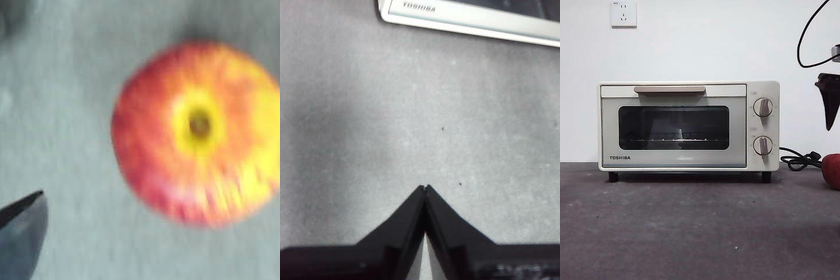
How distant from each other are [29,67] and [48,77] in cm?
1.1

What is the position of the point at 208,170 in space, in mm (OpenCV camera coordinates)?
(26, 12, 176)

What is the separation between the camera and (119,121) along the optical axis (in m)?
0.195

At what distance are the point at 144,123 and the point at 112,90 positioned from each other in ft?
0.230

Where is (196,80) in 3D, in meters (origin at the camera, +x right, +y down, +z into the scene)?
(0.021, -0.023, 0.178)

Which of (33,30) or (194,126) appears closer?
(194,126)

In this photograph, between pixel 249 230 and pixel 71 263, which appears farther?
pixel 71 263

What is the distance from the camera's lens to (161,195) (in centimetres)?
18.6

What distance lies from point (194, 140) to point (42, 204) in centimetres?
7.1

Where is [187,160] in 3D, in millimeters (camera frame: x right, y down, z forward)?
(18, 8, 178)

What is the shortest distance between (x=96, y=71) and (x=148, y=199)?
8.9cm

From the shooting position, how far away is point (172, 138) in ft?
0.589

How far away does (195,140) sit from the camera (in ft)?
0.583

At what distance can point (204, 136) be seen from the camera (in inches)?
6.96

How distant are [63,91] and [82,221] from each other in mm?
69

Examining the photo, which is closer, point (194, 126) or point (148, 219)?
point (194, 126)

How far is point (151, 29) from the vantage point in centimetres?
24.3

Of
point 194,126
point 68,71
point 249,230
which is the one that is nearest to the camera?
point 194,126

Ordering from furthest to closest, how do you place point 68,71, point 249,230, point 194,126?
point 68,71 > point 249,230 > point 194,126

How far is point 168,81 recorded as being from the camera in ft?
0.596

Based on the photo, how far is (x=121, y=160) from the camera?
19.3cm

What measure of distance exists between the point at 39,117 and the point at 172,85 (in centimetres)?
10.3

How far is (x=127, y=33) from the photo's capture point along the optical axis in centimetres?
24.6
